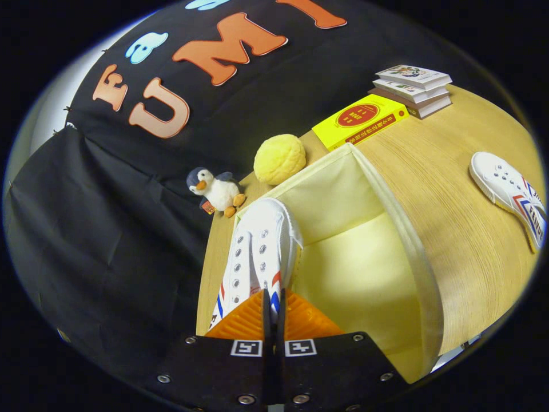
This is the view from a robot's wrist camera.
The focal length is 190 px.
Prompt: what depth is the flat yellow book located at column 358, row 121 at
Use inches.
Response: From where the picture was taken, the flat yellow book located at column 358, row 121 is about 17 in away.

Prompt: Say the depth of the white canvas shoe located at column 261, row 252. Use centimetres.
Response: The distance between the lens and the white canvas shoe located at column 261, row 252 is 17 cm.

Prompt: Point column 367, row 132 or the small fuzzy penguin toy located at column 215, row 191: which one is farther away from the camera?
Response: Comparing the small fuzzy penguin toy located at column 215, row 191 and point column 367, row 132, the more distant object is the small fuzzy penguin toy located at column 215, row 191.

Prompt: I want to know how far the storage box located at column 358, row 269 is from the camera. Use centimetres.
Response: The storage box located at column 358, row 269 has a depth from the camera of 25 cm.

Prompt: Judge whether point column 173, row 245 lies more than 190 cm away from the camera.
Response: Nope.

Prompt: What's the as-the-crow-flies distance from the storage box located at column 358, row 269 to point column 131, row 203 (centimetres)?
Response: The actual distance between the storage box located at column 358, row 269 and point column 131, row 203 is close to 105 cm.

